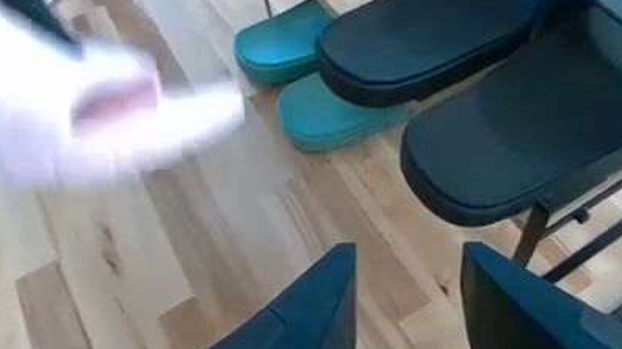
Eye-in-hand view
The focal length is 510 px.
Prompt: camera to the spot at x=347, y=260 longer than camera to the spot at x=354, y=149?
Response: No.

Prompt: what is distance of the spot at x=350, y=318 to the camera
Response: 8.7 centimetres.

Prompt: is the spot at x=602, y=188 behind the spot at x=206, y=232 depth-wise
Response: No.

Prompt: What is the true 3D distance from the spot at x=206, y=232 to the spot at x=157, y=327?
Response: 9.0 centimetres.

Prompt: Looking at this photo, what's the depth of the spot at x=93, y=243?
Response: 48.1 centimetres.

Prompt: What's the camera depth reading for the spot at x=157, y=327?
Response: 42.9 centimetres.

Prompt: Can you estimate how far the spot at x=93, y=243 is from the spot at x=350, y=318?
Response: 44.5 centimetres.

